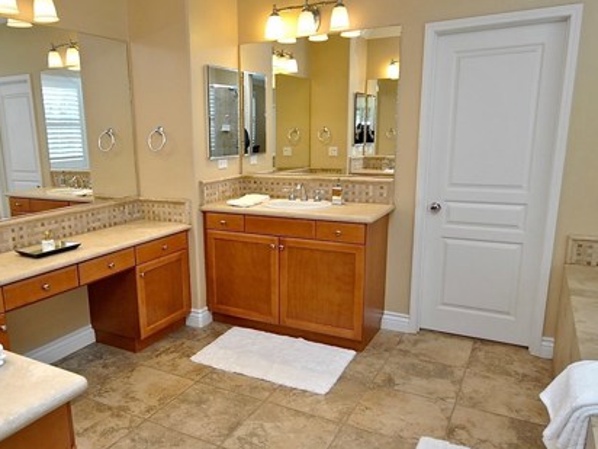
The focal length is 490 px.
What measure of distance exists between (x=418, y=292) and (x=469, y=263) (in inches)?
15.4

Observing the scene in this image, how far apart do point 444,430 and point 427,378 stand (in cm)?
53

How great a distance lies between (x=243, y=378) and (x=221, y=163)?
5.37 feet

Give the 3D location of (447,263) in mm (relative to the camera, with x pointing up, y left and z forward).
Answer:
(-274, -1007, 3524)

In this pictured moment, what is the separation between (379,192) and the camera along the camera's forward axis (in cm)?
357

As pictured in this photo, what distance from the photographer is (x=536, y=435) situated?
8.05 ft

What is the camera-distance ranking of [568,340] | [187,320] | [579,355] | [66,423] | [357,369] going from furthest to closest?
[187,320]
[357,369]
[568,340]
[579,355]
[66,423]

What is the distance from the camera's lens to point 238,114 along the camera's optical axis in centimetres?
384

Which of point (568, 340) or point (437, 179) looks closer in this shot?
point (568, 340)

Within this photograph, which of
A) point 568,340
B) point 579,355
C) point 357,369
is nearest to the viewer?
point 579,355

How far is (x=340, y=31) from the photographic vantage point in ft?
11.4

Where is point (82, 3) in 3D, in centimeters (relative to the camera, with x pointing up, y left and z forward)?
(139, 137, 299)

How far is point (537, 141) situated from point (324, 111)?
4.62 feet

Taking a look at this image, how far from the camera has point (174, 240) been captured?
3333 mm

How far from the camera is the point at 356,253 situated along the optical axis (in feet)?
10.3

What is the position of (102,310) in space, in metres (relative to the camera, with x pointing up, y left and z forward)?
(-0.58, 1.34, 3.19)

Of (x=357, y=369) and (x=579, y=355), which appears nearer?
(x=579, y=355)

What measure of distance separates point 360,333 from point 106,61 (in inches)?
99.2

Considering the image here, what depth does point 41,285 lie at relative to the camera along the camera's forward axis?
7.59 ft

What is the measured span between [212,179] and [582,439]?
9.02ft

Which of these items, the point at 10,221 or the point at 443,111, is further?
the point at 443,111

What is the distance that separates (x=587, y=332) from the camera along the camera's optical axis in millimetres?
2163

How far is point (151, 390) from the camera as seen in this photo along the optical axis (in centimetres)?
271
